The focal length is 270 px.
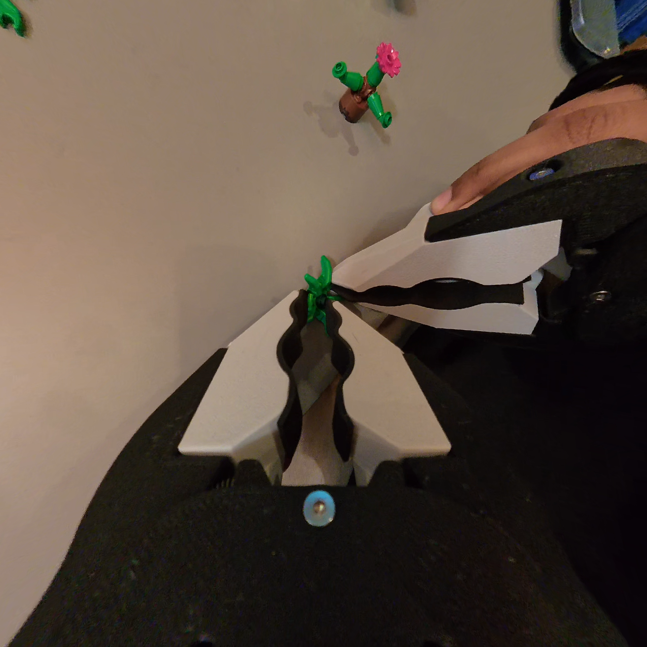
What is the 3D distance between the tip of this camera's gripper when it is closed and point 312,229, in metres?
0.041

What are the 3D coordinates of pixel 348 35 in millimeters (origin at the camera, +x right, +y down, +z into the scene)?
(15, -179, 168)

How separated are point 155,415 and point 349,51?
0.225 meters

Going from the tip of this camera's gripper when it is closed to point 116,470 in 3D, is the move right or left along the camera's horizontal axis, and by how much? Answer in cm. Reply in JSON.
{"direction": "left", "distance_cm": 4.5}

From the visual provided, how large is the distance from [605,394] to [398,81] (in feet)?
0.788

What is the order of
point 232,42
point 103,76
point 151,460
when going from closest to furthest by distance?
point 151,460 < point 103,76 < point 232,42

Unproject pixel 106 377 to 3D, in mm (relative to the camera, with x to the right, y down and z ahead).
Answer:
(-92, 23, 115)

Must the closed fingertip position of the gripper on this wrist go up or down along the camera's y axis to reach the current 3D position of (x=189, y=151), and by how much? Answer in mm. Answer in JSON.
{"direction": "up", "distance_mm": 67}

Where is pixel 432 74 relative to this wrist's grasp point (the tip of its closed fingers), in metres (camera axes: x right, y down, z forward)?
(0.081, -0.170, 0.049)

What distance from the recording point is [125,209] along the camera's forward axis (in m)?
0.117

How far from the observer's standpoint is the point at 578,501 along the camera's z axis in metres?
0.148

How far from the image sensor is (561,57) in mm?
289

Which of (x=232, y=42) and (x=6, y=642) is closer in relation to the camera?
(x=6, y=642)

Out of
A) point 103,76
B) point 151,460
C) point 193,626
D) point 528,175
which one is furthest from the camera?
point 103,76

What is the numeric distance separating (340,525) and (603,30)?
1.707 ft

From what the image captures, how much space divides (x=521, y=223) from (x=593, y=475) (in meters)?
0.157

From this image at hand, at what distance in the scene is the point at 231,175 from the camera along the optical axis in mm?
137

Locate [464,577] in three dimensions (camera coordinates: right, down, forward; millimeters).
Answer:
(22, 40, 42)

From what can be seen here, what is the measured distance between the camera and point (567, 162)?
0.076m

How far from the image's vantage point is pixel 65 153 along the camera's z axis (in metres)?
0.108

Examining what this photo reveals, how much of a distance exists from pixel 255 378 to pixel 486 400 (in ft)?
0.542

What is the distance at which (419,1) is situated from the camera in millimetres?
195

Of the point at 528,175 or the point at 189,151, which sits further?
the point at 189,151

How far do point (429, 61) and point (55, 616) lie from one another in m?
0.311

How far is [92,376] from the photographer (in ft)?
0.369

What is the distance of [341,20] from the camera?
0.166 m

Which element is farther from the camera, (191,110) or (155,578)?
(191,110)
